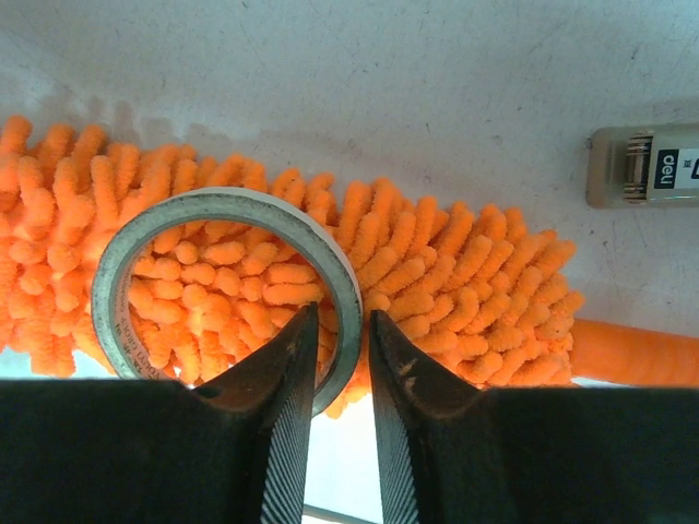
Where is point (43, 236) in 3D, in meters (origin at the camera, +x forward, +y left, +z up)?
(0.147, 0.105, 0.010)

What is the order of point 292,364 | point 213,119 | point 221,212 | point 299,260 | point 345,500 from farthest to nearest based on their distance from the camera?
point 345,500, point 213,119, point 299,260, point 221,212, point 292,364

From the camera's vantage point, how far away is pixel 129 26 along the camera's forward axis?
0.541 ft

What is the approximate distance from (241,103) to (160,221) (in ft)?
0.217

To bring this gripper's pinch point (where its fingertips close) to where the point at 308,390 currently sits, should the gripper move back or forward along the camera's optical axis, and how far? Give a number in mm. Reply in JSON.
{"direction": "back", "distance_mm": 22}

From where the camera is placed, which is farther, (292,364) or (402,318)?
(402,318)

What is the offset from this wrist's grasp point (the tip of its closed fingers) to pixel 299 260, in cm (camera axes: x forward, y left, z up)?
(0.3, 1.5, 2.0)

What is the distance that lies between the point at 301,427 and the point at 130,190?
10.2 cm

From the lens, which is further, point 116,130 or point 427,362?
point 116,130

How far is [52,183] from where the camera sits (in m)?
0.149

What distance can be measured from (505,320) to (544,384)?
3.2cm

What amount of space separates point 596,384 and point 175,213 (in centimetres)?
18.3

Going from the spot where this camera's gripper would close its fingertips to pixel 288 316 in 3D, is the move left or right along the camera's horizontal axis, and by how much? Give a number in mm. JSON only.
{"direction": "left", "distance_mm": 19}

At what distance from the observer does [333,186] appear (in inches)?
7.06

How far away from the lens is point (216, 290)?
0.511 feet

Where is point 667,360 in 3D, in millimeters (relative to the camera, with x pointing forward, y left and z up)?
(164, -122, -36)

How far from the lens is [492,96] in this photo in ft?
0.562

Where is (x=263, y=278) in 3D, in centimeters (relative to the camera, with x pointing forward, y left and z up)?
(15.4, 3.0, -0.4)

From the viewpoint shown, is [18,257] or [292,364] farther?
[18,257]

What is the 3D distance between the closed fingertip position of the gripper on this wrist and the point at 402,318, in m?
0.021

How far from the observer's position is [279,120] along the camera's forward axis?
173 millimetres

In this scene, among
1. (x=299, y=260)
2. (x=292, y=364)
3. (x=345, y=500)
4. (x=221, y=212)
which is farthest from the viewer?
(x=345, y=500)

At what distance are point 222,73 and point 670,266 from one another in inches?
8.10

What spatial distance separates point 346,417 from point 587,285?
124 mm

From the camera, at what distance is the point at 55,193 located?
0.146 m

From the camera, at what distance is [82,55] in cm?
16.7

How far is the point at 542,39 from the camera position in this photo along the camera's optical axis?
0.166 m
